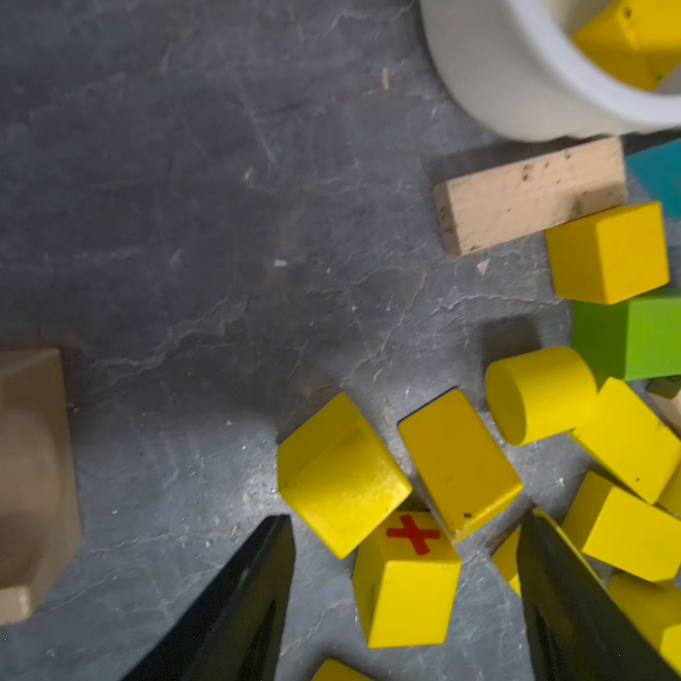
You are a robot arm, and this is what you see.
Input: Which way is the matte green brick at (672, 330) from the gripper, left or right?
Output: right
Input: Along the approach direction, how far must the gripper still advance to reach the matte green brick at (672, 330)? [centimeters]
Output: 6.9 centimeters
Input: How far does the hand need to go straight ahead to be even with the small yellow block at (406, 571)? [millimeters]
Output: 18 millimeters
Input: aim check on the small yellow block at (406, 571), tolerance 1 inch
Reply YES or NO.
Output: NO
